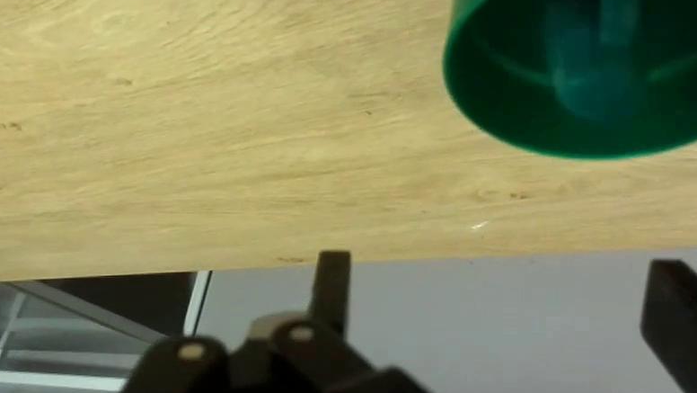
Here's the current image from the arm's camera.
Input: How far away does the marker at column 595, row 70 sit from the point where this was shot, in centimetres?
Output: 16.6 centimetres
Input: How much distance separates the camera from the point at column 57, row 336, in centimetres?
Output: 141.7 centimetres
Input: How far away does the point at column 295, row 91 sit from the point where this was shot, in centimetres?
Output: 35.9 centimetres
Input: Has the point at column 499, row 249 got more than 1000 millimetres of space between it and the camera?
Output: no
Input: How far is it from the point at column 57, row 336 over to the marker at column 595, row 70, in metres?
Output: 1.465 metres
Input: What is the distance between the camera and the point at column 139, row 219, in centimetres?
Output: 56.5 centimetres
